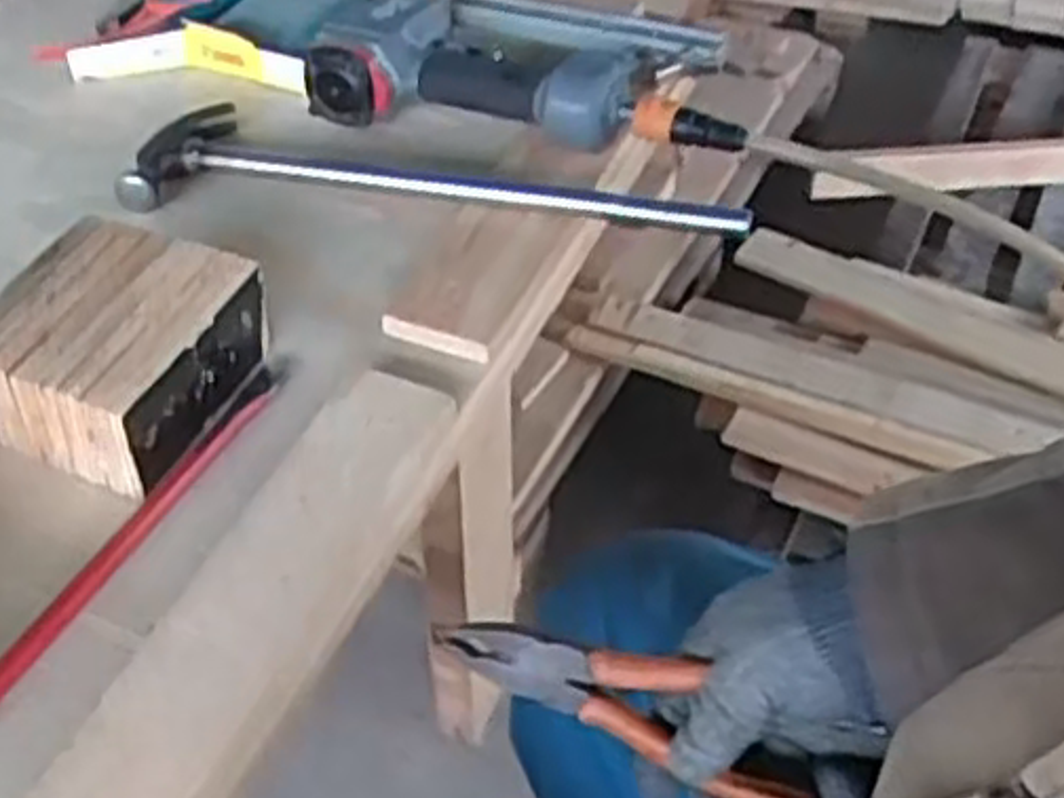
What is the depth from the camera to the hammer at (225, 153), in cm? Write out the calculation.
Edges: (120, 181), (752, 213)
Real span parallel to the image plane ≈ 37.1 cm
Span in the image = sqrt((752 - 120)^2 + (213 - 181)^2) = 633 px
Focal length ≈ 1330 px
Depth = focal length * real span / span in the image = 1330 * 37.1 / 633 = 78.0 cm
